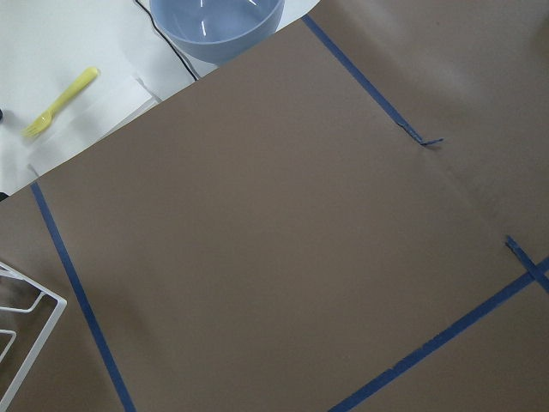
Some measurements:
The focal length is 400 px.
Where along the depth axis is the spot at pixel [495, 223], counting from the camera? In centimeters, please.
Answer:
39.8 cm
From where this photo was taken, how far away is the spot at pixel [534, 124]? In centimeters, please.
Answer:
42.6 cm
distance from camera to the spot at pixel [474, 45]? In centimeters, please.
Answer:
46.8 cm
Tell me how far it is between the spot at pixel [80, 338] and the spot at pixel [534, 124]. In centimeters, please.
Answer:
53.3 cm
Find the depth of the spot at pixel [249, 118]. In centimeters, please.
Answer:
47.6 cm
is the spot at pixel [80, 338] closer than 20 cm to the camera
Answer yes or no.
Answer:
no
